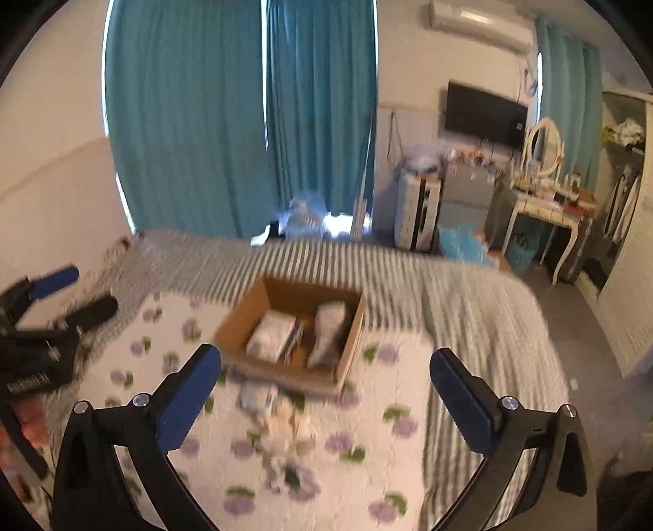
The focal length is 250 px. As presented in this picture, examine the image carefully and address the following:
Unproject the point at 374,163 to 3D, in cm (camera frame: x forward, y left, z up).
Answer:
(196.9, -41.3, 93.6)

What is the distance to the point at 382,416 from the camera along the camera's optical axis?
0.379m

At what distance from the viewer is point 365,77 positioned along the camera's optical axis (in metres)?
1.594

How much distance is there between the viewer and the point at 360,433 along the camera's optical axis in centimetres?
35.9

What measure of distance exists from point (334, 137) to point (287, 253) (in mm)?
1644

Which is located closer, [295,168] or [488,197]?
[488,197]

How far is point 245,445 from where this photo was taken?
0.339 meters

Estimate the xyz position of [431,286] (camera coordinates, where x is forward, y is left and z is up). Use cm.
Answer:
(61.3, -27.3, -3.2)

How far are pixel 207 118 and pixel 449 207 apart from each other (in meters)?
1.730

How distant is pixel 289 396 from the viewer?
0.418 m

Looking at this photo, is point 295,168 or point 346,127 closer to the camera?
point 346,127

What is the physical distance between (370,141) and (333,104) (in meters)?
0.446

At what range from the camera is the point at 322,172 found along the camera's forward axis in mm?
2153

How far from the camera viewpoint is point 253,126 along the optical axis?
1.689m

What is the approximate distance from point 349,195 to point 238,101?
1274mm

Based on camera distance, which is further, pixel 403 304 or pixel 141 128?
pixel 141 128

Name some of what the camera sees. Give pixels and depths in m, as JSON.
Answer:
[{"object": "pale blue packet", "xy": [257, 398], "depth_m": 0.380}, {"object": "open cardboard box", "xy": [351, 347], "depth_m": 0.403}, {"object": "grey striped cover", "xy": [490, 311], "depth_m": 0.516}, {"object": "floral quilt", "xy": [367, 449], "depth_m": 0.336}, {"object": "flat white packet", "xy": [272, 337], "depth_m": 0.457}]

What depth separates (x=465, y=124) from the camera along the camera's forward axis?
1.496m
